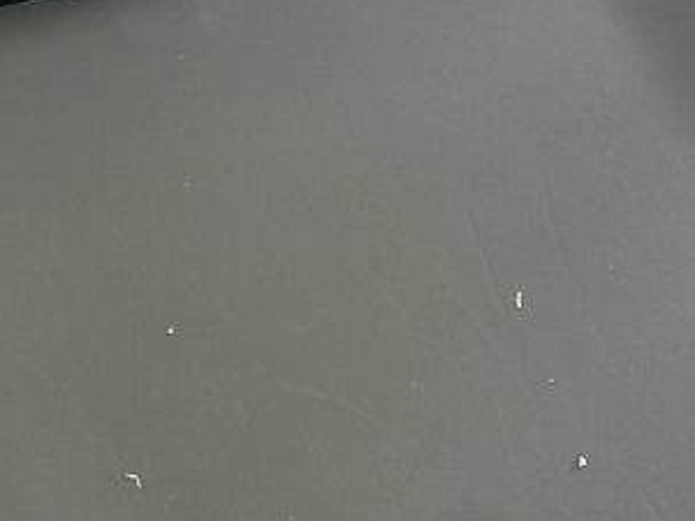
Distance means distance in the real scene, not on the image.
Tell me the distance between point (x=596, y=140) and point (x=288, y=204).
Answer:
14.2cm
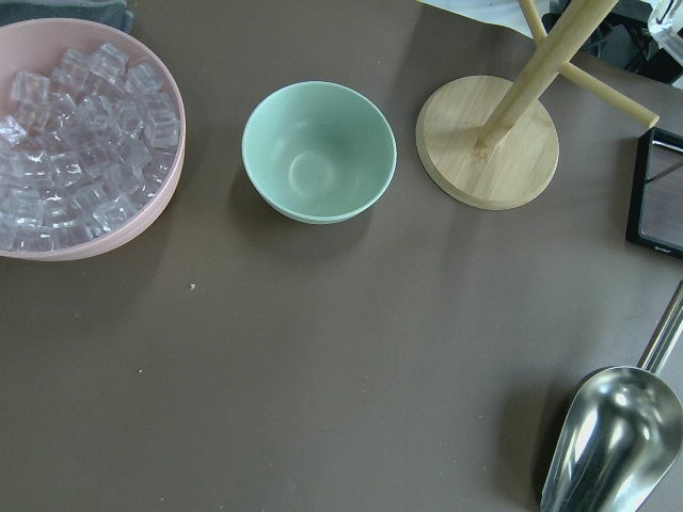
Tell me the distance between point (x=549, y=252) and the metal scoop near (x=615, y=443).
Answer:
17.9cm
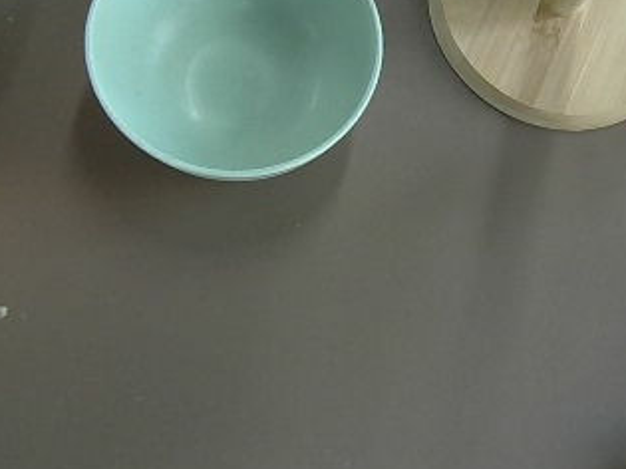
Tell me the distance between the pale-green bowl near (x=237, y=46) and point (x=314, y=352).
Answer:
16.0cm
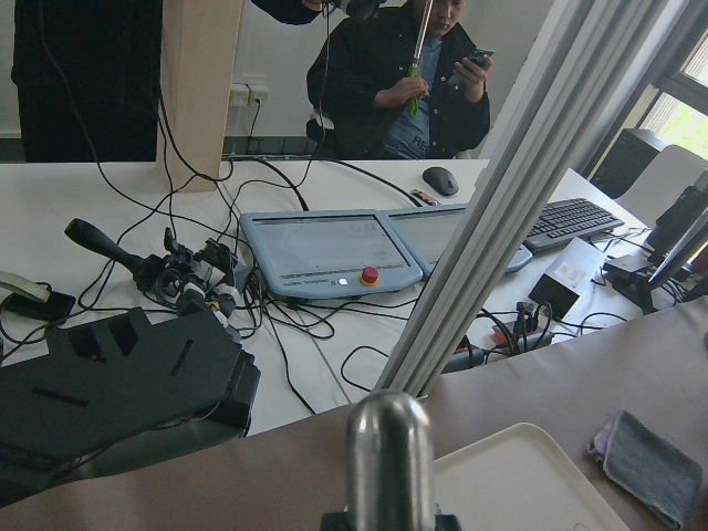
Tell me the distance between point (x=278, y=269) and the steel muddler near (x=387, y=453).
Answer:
67.1cm
